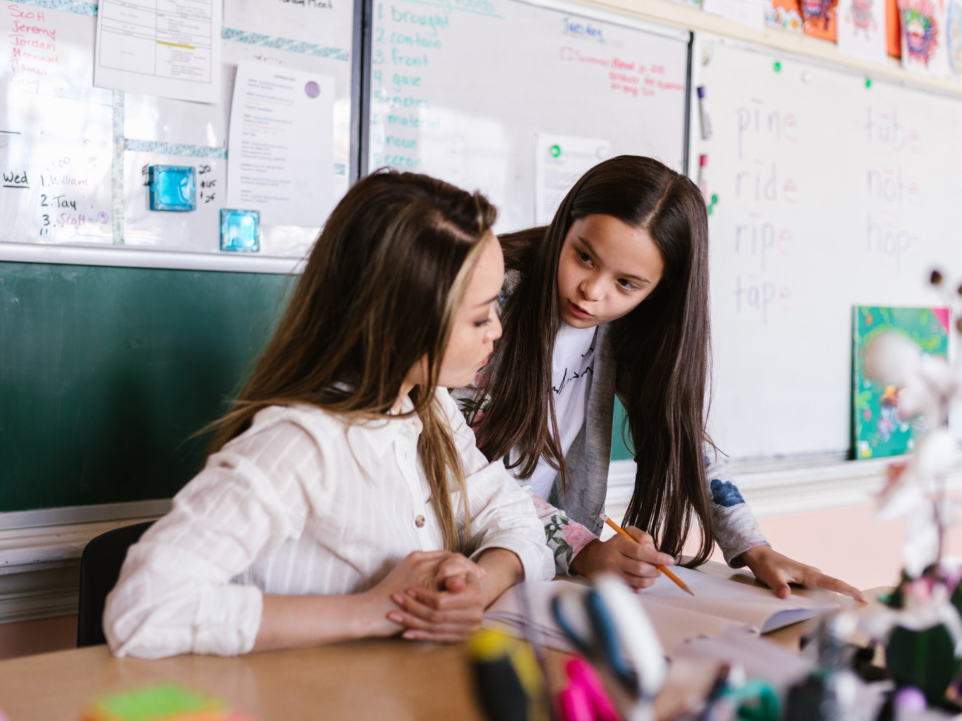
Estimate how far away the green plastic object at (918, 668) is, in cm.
44.7
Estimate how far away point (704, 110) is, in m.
2.129
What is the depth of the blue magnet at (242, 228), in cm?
148.7
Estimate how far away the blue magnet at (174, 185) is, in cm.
140.8
